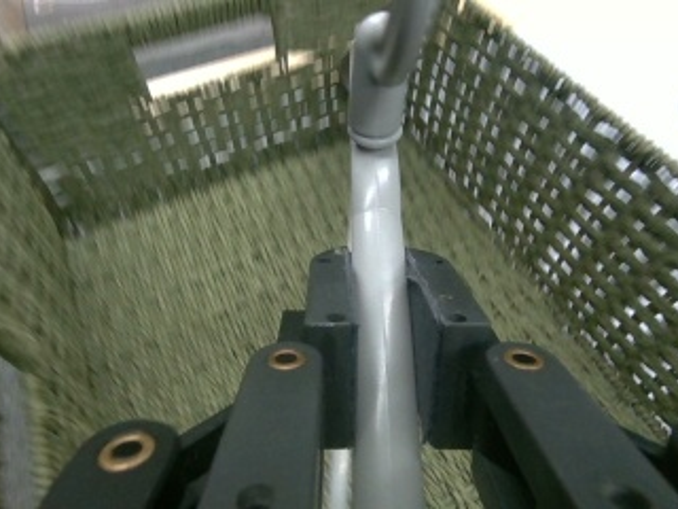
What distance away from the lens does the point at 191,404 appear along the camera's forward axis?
0.767 feet

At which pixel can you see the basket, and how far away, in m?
(153,295), 0.268 m

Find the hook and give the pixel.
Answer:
[382, 64]

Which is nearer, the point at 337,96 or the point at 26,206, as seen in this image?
the point at 26,206

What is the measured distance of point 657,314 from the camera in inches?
8.04

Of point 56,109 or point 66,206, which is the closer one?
point 56,109

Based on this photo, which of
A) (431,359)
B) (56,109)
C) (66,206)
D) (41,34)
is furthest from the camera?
(66,206)

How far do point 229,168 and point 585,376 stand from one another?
0.838 feet

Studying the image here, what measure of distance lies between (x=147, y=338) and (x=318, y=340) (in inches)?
8.12

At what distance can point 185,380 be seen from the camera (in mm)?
241

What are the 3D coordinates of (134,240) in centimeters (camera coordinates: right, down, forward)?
(-12.9, -0.9, 28.9)

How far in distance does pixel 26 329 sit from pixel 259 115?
0.193 m

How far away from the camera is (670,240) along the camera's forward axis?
185 millimetres

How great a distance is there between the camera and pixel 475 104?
0.865 ft

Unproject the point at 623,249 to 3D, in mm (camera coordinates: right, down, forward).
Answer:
(129, -2, 207)

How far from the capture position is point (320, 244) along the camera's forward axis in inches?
11.41

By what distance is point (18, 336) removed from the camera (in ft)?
0.549

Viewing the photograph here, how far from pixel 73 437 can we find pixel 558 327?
0.247 meters

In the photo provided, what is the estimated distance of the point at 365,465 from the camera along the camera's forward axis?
80mm
